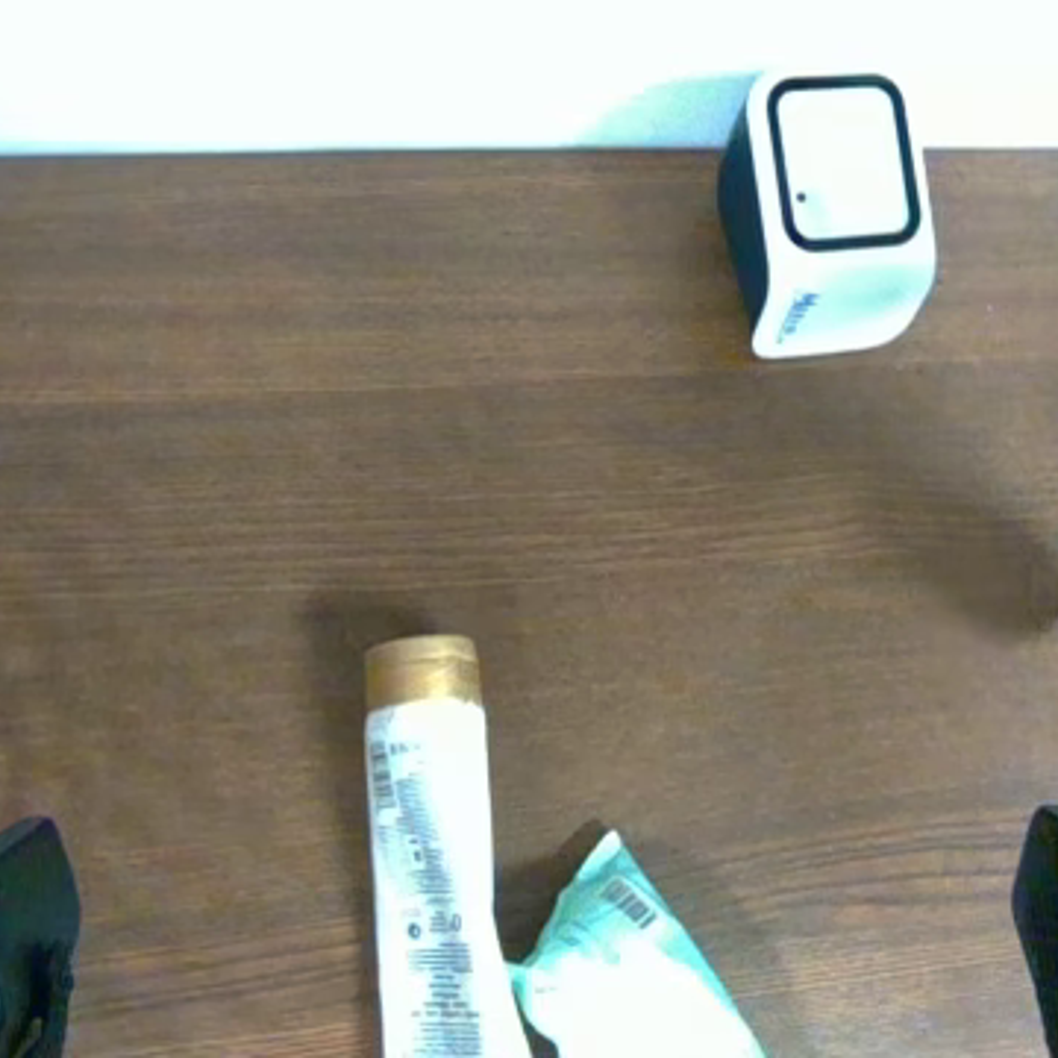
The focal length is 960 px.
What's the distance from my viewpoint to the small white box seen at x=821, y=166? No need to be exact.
Its depth is about 46 centimeters.
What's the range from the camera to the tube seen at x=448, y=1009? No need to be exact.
I'd estimate 35 centimeters.
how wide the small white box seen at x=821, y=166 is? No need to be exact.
About 10 centimeters.
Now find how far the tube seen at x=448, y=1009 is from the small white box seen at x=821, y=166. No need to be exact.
Close to 40 centimeters.
